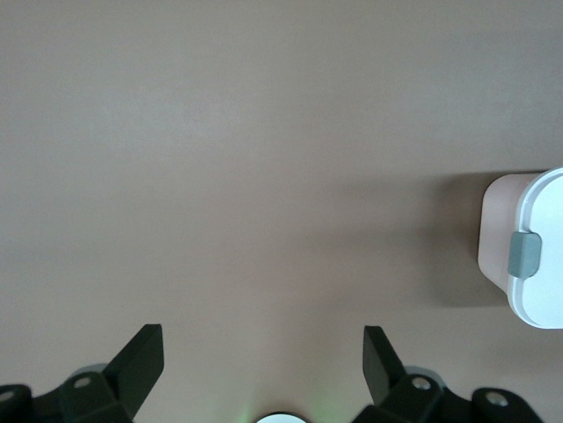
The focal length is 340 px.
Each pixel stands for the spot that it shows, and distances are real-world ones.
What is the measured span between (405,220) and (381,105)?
209 millimetres

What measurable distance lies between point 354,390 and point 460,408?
0.673m

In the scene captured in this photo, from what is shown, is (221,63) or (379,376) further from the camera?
(221,63)

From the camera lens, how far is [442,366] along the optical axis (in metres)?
0.683

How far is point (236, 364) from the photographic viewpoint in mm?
680

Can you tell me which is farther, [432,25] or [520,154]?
[520,154]

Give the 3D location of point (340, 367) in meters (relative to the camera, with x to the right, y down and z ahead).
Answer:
(0.114, 0.306, 0.682)

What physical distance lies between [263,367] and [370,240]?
0.331 m

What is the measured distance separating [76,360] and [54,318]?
0.320 ft

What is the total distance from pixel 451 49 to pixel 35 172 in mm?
749

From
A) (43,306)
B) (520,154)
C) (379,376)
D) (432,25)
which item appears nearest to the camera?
(379,376)

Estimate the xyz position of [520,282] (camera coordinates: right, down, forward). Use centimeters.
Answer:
(33.7, 9.6, 48.3)

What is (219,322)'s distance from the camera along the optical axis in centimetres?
66.1

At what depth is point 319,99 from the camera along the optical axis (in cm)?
57.8

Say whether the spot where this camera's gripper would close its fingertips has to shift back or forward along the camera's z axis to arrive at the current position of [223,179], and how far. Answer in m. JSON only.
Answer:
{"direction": "forward", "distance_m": 0.440}

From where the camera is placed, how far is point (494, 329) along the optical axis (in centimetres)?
66.7

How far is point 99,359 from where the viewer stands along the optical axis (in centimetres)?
67.6

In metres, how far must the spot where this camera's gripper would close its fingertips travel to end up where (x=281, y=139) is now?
0.469

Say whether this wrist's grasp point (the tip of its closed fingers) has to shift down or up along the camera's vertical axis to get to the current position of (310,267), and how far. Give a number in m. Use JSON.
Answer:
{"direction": "down", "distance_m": 0.035}

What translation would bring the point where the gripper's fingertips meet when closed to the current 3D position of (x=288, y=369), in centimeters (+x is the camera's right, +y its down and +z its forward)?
(1.8, 24.7, 51.8)

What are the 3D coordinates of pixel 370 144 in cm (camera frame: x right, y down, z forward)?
(15.1, -12.4, 59.4)

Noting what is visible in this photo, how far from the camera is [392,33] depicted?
0.558 metres

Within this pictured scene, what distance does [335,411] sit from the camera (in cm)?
70.3

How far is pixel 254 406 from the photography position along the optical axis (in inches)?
27.55

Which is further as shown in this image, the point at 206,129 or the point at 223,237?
the point at 223,237

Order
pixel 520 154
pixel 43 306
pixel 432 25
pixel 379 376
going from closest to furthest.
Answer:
pixel 379 376 → pixel 432 25 → pixel 520 154 → pixel 43 306

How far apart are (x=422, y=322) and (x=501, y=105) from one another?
0.419 m
